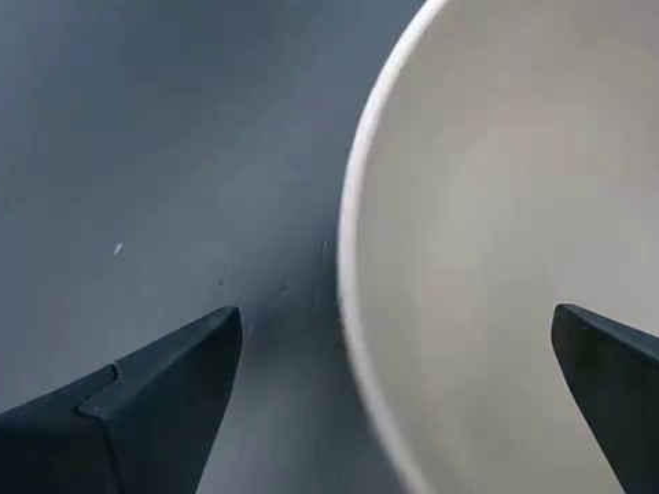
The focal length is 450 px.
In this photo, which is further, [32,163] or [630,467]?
[32,163]

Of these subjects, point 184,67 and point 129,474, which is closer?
point 129,474

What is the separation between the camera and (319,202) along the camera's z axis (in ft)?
0.556

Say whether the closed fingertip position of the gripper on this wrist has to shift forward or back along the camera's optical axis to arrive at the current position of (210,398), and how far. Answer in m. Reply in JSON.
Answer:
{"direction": "back", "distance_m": 0.018}

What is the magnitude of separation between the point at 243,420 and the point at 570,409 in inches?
4.70

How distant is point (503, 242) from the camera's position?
16.1 centimetres

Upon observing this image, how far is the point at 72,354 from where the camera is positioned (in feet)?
0.557

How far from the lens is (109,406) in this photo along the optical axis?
0.063 metres

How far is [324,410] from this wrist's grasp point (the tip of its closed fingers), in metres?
0.073

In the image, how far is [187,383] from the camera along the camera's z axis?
0.081 meters

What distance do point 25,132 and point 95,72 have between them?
0.114 feet

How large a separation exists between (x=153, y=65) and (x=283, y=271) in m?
0.093

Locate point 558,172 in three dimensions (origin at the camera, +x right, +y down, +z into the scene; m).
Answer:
(0.086, -0.028, 0.161)

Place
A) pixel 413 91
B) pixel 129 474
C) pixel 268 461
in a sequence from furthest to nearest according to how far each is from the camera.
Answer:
pixel 268 461
pixel 413 91
pixel 129 474

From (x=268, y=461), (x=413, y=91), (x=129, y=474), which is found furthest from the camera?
(x=268, y=461)

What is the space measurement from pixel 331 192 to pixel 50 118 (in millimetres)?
110

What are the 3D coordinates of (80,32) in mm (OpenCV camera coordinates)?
(-95, -82, 175)

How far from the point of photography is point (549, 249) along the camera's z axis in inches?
6.37

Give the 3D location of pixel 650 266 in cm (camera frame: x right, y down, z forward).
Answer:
(12.3, 0.8, 16.1)

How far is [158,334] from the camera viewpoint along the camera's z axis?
0.169m

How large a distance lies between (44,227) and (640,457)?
7.65 inches

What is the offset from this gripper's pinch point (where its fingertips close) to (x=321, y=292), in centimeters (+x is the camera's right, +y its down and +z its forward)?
(-2.0, -0.3, 6.0)

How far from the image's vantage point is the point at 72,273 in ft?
0.561

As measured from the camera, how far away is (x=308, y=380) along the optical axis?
16.7 centimetres

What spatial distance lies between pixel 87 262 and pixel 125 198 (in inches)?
1.10

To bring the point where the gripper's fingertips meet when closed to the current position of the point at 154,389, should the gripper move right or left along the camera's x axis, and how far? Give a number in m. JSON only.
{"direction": "left", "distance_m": 0.045}

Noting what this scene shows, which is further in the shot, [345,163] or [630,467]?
[345,163]
